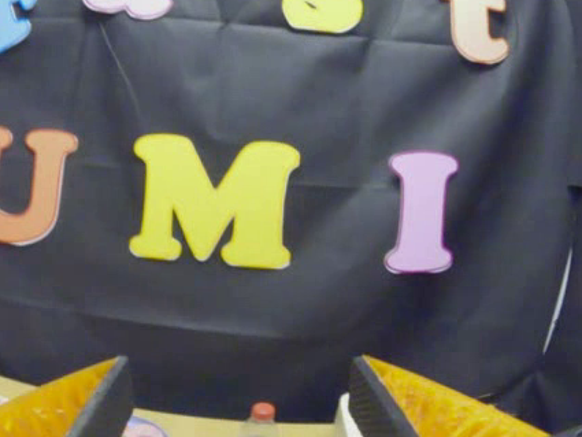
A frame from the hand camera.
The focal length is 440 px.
the point at column 73, row 229 camera distance (cm): 90.4
the point at column 240, row 56 observed depth (cm): 93.2
d(the point at column 73, row 229, the point at column 275, row 278) (cm): 47.0
